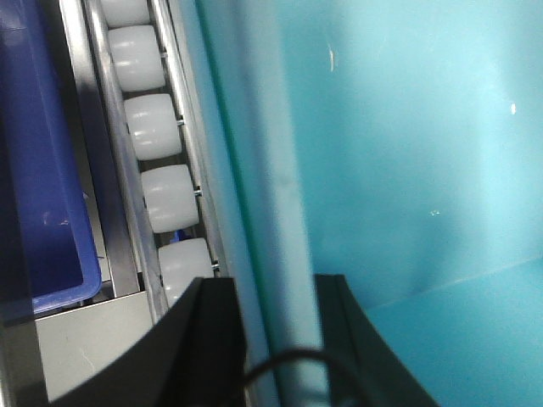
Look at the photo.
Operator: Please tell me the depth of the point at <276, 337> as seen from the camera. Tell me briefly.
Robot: Estimated at 7.4 cm.
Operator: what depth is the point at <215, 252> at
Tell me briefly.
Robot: Looks like 22.5 cm.
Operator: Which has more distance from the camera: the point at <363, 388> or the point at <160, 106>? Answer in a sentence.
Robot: The point at <160, 106>, it's more distant.
